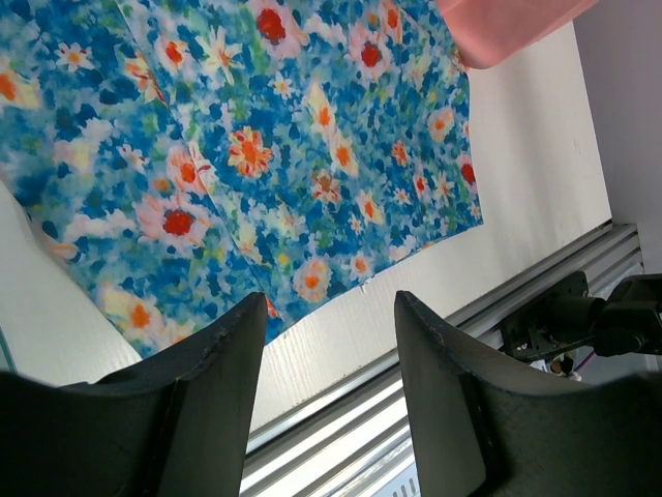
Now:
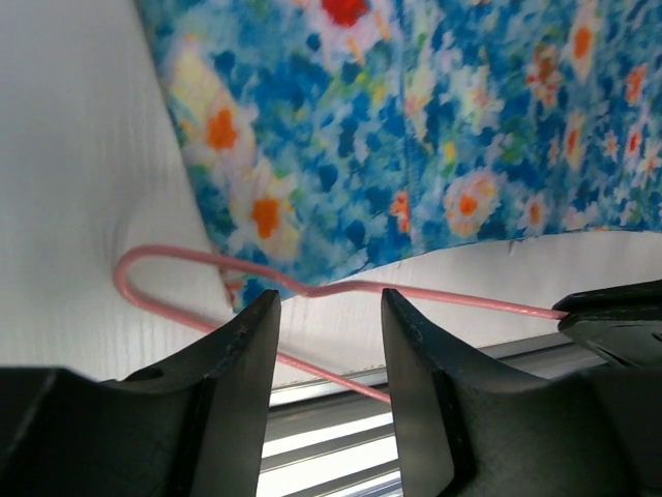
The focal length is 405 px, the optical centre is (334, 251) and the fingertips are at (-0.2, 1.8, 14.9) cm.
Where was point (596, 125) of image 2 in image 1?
[384, 191]
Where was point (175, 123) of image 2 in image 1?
[114, 324]
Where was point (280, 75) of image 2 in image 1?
[160, 273]
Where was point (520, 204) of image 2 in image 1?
[346, 266]
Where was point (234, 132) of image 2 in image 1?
[147, 314]
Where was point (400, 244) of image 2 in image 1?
[276, 325]
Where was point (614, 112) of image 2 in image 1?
[393, 177]
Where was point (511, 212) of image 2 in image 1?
[342, 273]
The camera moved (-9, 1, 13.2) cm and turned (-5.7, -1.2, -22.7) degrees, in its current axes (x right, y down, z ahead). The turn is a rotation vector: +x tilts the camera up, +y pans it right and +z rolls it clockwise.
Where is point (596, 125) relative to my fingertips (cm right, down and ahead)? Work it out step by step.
Same point in image 1: (384, 191)
Lens distortion: small
Without the rotation = (384, 191) rotated by (5.7, 1.2, 22.7) degrees = (421, 176)
Shift in x = 421 - 596 = -175 px
Pixels from centre = 421 - 334 = 87 px
Depth = (focal length * move right - pixels from centre * move ahead) / shift = (405 * (-9) - 87 * 13.2) / (-175) = (-3645 - 1148.4) / (-175) = -4793.4 / (-175) = 27.4 cm
Right of the camera ≈ 17.9 cm
Down from the camera ≈ -8.6 cm
From the fingertips = (right, down, depth) - fingertips = (17.9, -8.6, 27.4) - (-0.2, 1.8, 14.9) = (18.1, -10.4, 12.5) cm
Is that point where the fingertips would close? no
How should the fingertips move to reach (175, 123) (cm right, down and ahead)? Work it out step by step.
Same point in image 1: (114, 324)
Lens distortion: small
Without the rotation = (114, 324) rotated by (5.7, 1.2, 22.7) degrees = (122, 196)
Shift in y = 196 - 123 = 73 px
Pixels from centre = 196 - 251 = -55 px
Depth = (focal length * move down - pixels from centre * move ahead) / shift = (405 * 1 - (-55) * 13.2) / 73 = (405 - (-726)) / 73 = 1131 / 73 = 15.5 cm
Right of the camera = (x - centre x) * depth / focal length = (175 - 334) * 15.5 / 405 = -6.1 cm
Down from the camera = (y - centre y) * depth / focal length = (123 - 251) * 15.5 / 405 = -4.9 cm
From the fingertips = (right, down, depth) - fingertips = (-6.1, -4.9, 15.5) - (-0.2, 1.8, 14.9) = (-5.9, -6.7, 0.6) cm
Is that point where the fingertips would close? no
